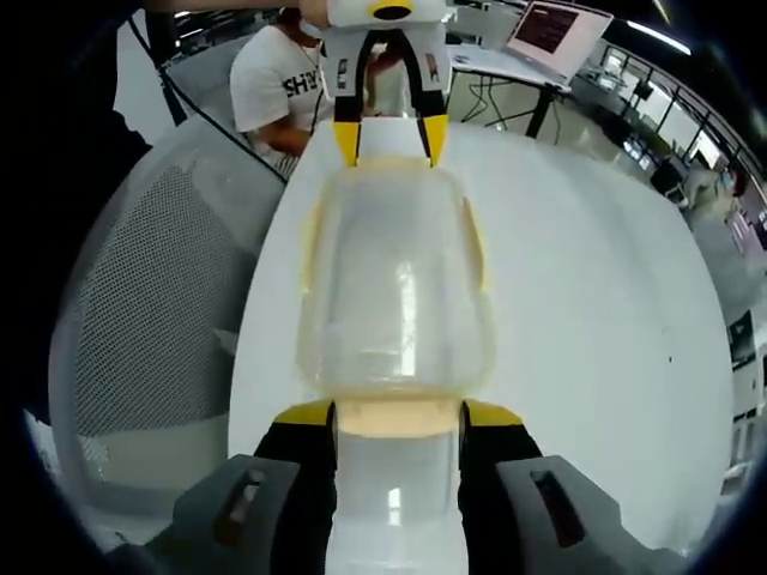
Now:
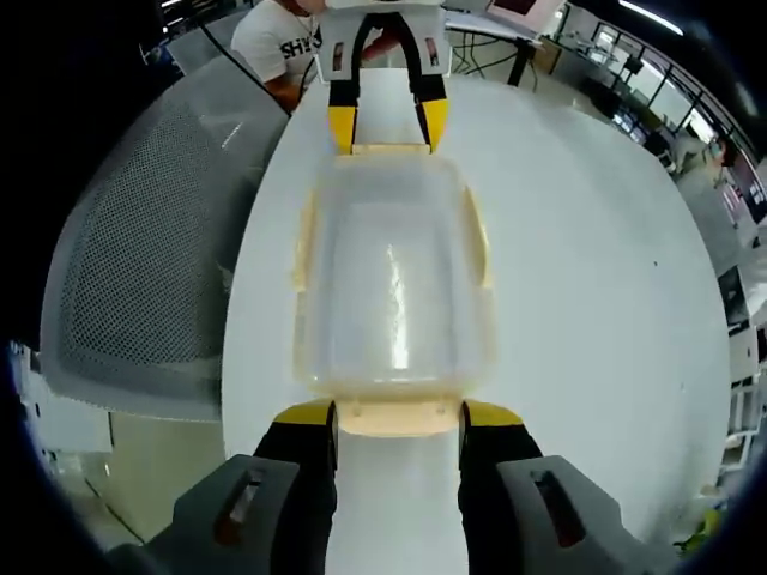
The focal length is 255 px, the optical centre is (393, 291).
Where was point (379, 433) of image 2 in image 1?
moved
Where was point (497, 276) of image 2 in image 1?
hidden
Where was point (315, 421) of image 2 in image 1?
on the gripper
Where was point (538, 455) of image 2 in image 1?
on the gripper
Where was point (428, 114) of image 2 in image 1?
moved
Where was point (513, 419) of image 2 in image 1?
on the gripper
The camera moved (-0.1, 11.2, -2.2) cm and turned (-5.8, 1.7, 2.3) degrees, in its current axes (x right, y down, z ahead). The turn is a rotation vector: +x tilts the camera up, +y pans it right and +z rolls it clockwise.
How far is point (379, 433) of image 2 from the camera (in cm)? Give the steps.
Same point in image 1: it moved, so can't triangulate
Depth ≈ 11.3 cm
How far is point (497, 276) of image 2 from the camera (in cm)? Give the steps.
Same point in image 1: hidden, so can't triangulate
Depth ≈ 22.4 cm
